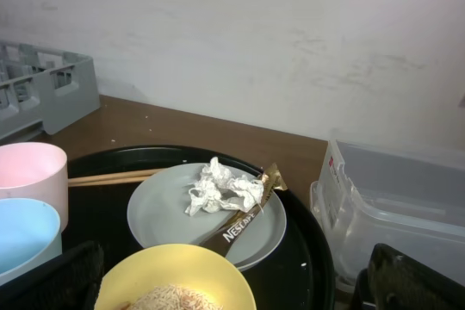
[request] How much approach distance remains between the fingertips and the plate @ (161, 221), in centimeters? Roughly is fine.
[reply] 19 centimeters in the pointing direction.
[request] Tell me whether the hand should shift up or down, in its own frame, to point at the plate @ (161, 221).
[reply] To aim directly at the plate @ (161, 221), the end effector must shift, in its own frame, down.
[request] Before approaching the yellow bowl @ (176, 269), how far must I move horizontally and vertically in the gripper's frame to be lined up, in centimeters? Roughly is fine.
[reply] Shift 5 centimeters to the left and 12 centimeters down.
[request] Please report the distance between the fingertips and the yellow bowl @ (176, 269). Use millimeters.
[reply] 169 millimeters away.
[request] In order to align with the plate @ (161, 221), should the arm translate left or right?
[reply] Left!
